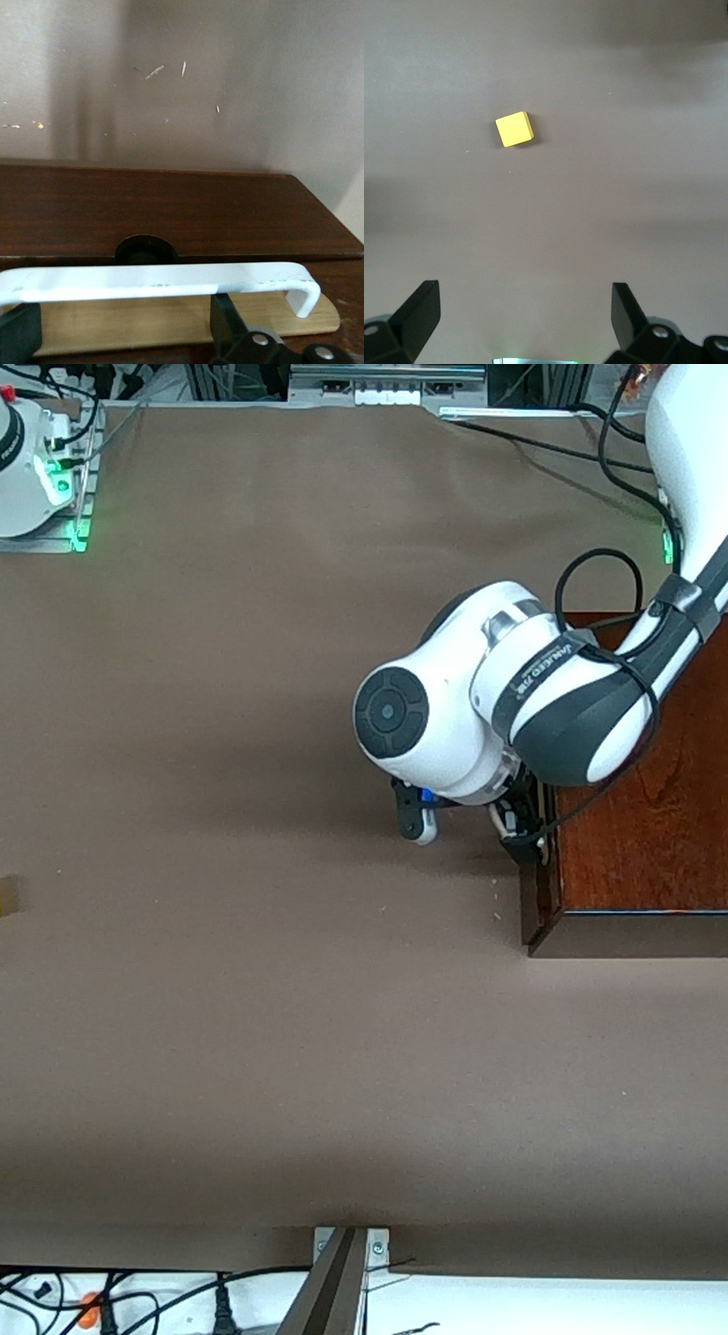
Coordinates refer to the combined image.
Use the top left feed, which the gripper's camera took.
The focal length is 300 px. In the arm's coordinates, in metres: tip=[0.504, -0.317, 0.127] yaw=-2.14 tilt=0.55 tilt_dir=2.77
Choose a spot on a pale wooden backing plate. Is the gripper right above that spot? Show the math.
Pale wooden backing plate: pixel (132, 322)
Spot straight below the gripper: (113, 168)
Error right in the image ~ 0.003 m
Error up in the image ~ 0.008 m, after correcting for the viewing angle (in raw pixels, the point is below the landing spot)
Image right, in the arm's axes = (cos(yaw), sin(yaw)) = (cos(-2.14), sin(-2.14)) = (-0.539, -0.842)
Image up, in the arm's axes = (-sin(yaw), cos(yaw)) = (0.842, -0.539)
Move = error right * image right + error up * image up = 0.003 * (-0.539, -0.842) + 0.008 * (0.842, -0.539) = (0.005, -0.007) m
New position = tip + move = (0.504, -0.317) + (0.005, -0.007) = (0.509, -0.324) m
Length of the move = sqrt(0.005**2 + (-0.007)**2) = 0.009 m
Lined up (within 0.02 m)? 0.009 < 0.02, so yes
